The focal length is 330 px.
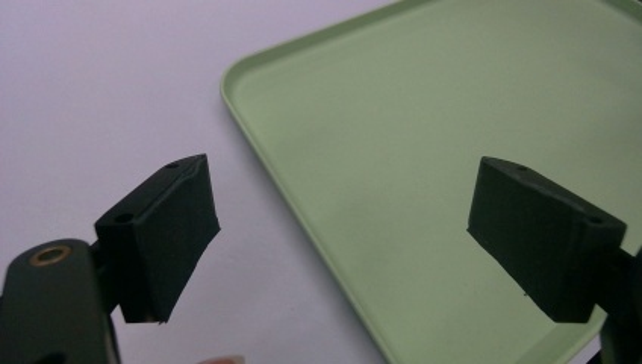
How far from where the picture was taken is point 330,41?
0.924 ft

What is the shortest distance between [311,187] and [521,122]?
0.168m

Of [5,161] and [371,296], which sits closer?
[371,296]

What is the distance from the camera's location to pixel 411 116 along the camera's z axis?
0.244 meters

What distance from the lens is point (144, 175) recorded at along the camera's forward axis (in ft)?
0.696

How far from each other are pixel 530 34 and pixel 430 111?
0.480 feet

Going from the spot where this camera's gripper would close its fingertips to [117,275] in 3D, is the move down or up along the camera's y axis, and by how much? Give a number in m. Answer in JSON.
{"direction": "down", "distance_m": 0.025}

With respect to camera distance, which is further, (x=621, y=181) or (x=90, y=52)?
(x=90, y=52)

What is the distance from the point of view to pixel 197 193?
9.4cm

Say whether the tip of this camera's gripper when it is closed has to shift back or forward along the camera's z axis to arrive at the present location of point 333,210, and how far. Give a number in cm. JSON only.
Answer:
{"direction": "forward", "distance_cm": 9.5}

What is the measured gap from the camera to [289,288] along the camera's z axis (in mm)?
180

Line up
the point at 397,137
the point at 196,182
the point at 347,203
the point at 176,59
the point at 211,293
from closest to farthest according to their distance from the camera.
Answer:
the point at 196,182
the point at 211,293
the point at 347,203
the point at 397,137
the point at 176,59

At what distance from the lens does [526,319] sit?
0.175 m

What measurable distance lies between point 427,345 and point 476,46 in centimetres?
24.9

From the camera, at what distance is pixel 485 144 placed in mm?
233

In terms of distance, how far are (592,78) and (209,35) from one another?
327 mm

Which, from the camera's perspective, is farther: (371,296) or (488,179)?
(371,296)

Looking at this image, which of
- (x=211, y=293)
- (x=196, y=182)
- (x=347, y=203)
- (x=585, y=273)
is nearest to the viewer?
(x=585, y=273)

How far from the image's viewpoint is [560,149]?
0.234 metres

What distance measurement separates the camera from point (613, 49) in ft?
0.956

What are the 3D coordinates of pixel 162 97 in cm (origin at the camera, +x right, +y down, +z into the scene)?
(-12.0, -6.4, 24.7)

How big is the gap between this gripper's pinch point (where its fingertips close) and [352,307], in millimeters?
100

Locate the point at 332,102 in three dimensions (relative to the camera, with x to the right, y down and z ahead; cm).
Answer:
(0.8, -6.0, 24.8)

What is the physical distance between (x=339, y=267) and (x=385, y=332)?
0.133ft

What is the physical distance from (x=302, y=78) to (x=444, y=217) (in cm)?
14.9

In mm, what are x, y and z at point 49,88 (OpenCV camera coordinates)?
(-206, -71, 247)

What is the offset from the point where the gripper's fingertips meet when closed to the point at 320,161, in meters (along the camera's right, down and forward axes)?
(-0.005, -0.009, 0.113)
